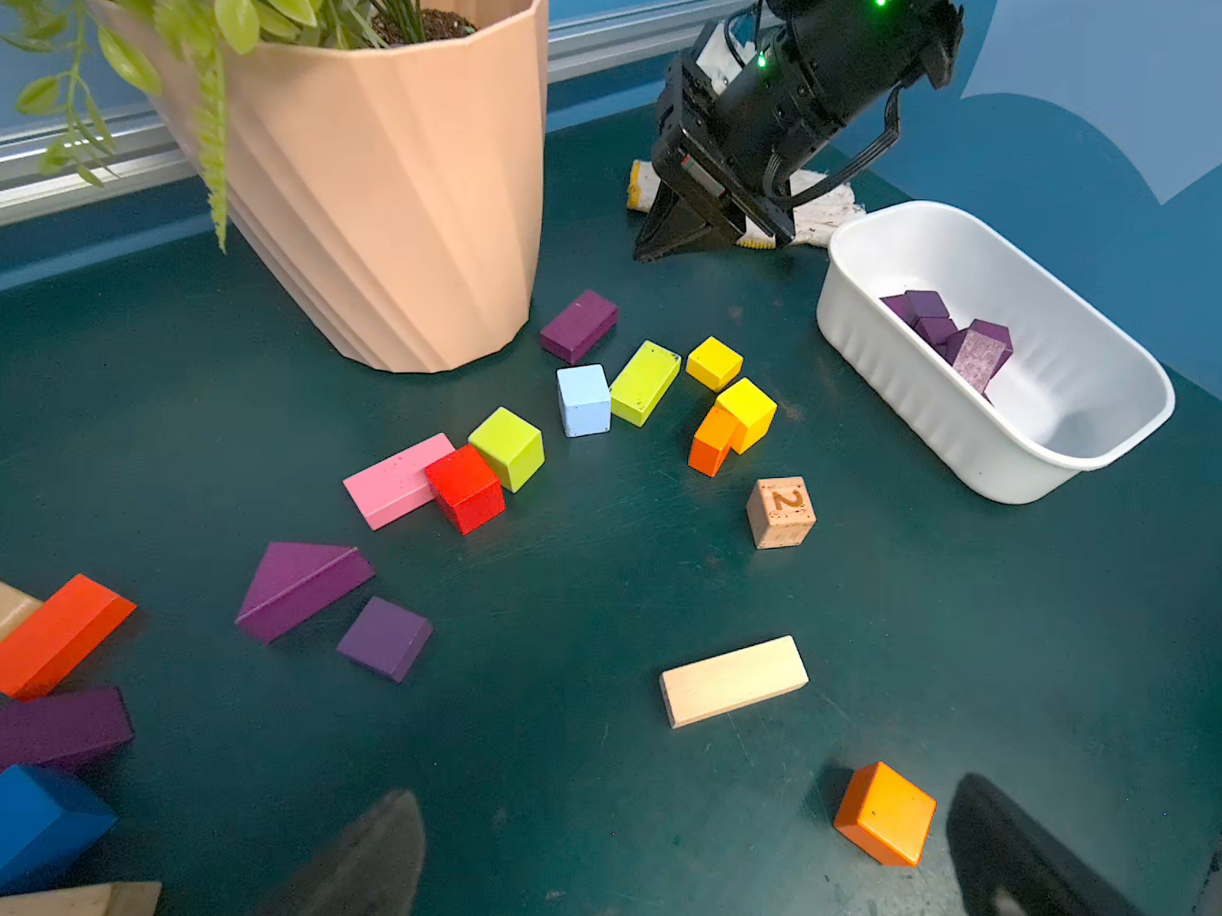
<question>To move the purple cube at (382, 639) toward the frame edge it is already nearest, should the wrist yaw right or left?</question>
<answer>Right.</answer>
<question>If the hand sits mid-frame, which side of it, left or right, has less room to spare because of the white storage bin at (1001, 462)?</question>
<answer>Right.</answer>
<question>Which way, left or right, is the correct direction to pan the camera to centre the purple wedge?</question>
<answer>Left.</answer>
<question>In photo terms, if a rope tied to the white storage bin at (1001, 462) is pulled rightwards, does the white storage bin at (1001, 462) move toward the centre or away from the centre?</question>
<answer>Away from the centre.</answer>
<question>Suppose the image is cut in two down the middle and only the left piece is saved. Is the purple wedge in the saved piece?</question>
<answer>Yes.</answer>
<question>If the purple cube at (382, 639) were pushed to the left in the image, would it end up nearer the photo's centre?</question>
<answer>No.</answer>
